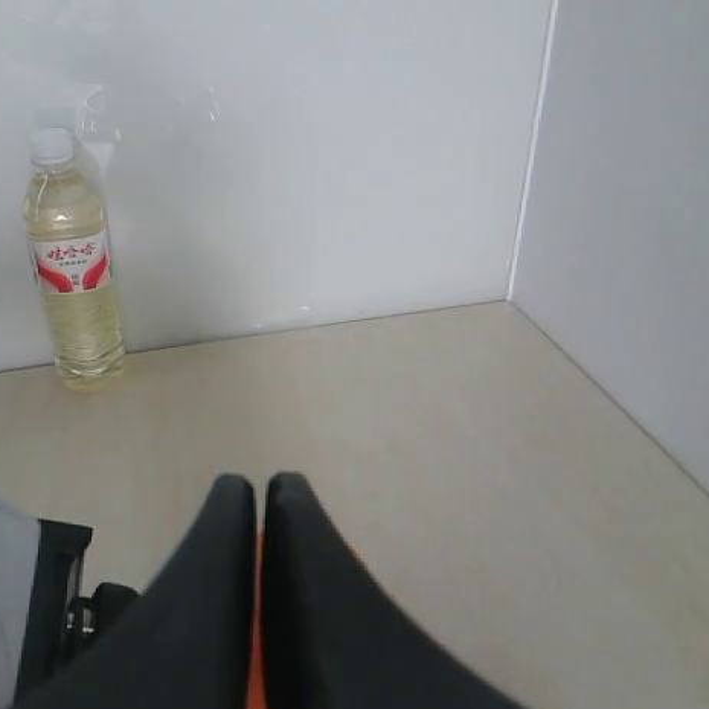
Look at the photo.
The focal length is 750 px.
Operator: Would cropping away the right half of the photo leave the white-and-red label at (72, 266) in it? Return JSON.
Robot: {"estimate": "yes"}
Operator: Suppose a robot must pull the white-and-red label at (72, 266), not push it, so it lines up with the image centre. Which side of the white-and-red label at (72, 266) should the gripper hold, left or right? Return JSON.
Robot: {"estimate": "right"}
